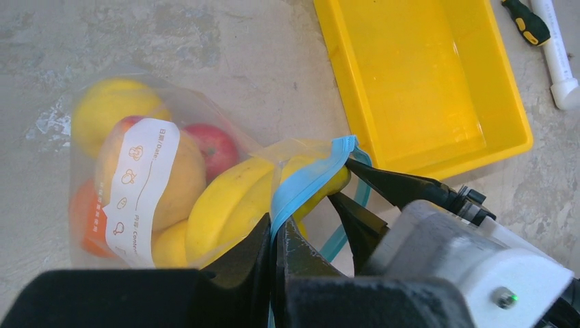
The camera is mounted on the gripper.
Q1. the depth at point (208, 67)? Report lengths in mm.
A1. 344 millimeters, roughly.

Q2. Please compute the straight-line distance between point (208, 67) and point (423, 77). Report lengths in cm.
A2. The distance is about 30.5 centimeters.

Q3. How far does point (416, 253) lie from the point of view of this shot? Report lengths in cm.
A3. I'd say 8.5 centimeters.

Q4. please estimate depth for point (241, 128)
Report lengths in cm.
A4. 34.6 centimeters from the camera.

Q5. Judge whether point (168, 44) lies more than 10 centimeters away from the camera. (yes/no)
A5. Yes.

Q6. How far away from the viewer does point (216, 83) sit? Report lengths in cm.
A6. The camera is 34.5 centimeters from point (216, 83).

